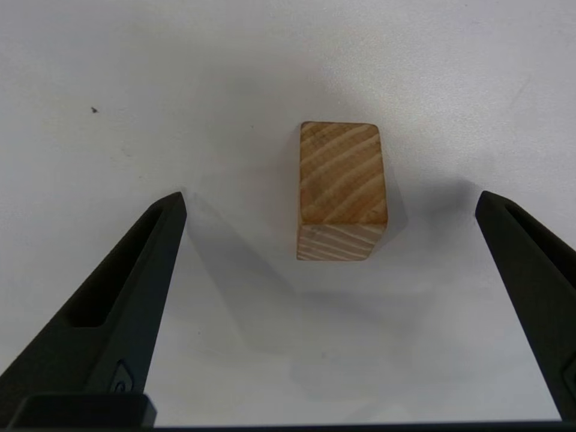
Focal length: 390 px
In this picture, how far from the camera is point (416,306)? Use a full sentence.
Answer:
Point (416,306) appears at a camera distance of 14.9 cm.
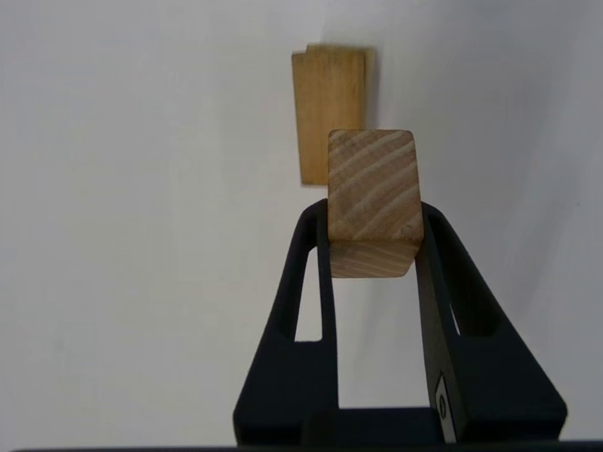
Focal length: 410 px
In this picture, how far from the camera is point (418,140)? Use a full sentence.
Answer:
Point (418,140) appears at a camera distance of 21.5 cm.
